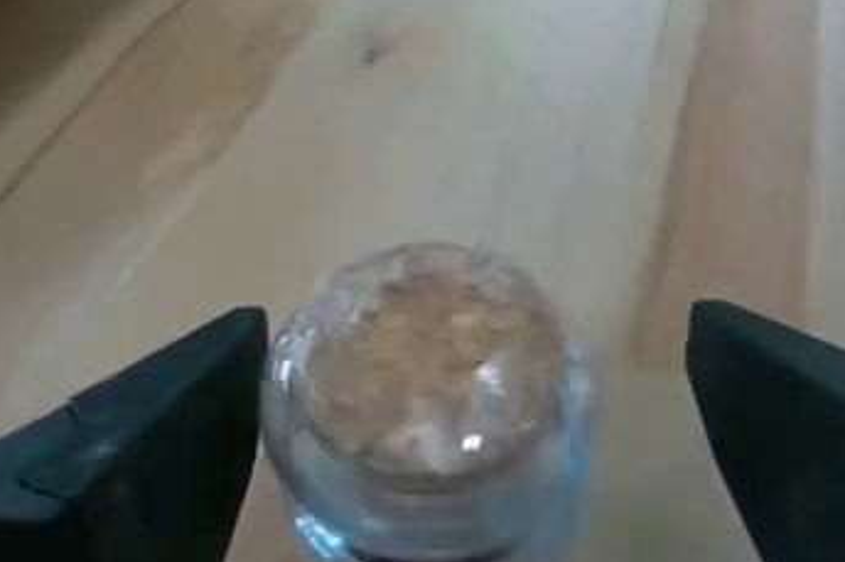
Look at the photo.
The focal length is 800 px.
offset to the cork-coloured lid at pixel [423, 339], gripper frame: 0.7 cm to the left; 0.8 cm up; 1.3 cm back
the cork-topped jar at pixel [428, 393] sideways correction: 0.7 cm to the left
